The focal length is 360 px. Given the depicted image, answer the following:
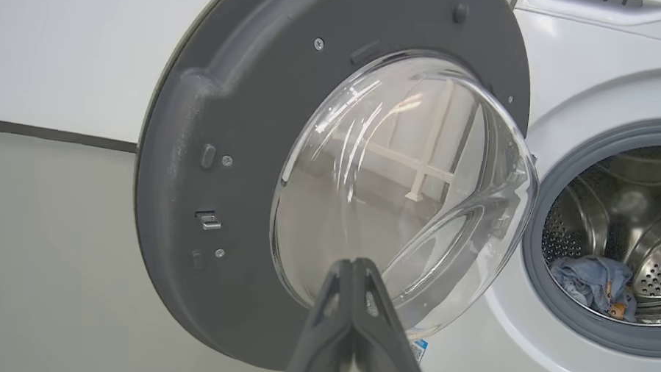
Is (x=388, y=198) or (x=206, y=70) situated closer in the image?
(x=206, y=70)

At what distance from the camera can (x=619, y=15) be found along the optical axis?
0.396m

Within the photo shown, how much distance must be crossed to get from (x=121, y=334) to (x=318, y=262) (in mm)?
631

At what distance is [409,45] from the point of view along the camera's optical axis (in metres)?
0.261

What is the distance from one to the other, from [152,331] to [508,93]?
0.763 m

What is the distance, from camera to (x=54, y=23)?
1.262m

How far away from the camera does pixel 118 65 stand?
1260 millimetres

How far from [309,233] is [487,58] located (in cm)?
22.7

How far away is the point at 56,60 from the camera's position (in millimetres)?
1306

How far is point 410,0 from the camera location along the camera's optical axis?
0.827 ft

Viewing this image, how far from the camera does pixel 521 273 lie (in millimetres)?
526

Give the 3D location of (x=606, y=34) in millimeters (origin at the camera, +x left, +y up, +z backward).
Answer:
(-333, 185, -404)

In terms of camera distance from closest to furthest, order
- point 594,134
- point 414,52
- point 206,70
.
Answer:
point 206,70 → point 414,52 → point 594,134

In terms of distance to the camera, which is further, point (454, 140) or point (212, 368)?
point (212, 368)

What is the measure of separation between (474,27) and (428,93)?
0.080 m

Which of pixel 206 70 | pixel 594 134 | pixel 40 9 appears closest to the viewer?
pixel 206 70

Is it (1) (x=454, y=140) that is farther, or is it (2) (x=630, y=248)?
(2) (x=630, y=248)

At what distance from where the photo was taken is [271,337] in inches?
11.88

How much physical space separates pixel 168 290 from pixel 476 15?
1.051 ft

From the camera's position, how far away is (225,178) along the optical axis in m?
0.234

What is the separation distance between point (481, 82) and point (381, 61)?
0.132 meters

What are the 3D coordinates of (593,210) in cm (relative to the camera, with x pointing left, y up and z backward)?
(-54.8, -5.0, -69.4)

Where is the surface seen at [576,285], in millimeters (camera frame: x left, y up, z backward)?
(-419, -170, -565)
